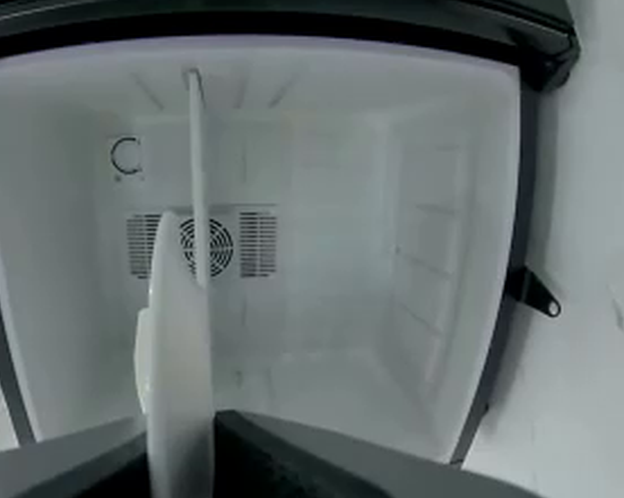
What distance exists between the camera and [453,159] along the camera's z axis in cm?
35.6

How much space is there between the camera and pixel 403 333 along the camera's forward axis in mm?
461

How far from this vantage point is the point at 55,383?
0.261m

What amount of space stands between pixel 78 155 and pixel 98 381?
28.4 cm

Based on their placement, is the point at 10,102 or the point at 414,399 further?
the point at 414,399

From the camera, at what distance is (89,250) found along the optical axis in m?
0.354

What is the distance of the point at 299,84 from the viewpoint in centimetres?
29.7

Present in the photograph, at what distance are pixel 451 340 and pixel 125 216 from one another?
41.0cm

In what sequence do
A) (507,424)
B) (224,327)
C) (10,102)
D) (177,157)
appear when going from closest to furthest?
(10,102)
(507,424)
(177,157)
(224,327)

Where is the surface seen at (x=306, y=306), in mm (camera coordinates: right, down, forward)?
(-6, 81, 484)

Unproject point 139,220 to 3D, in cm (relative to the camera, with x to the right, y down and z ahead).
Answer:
(-21.6, -3.7, 39.1)

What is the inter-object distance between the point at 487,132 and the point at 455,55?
0.290 ft

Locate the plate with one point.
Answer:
[175,329]

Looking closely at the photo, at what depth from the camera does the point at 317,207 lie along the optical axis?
1.499 feet

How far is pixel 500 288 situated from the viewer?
31.4 centimetres

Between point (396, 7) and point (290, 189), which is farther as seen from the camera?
point (290, 189)

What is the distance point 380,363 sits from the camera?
0.499 metres

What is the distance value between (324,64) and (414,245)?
0.264 m
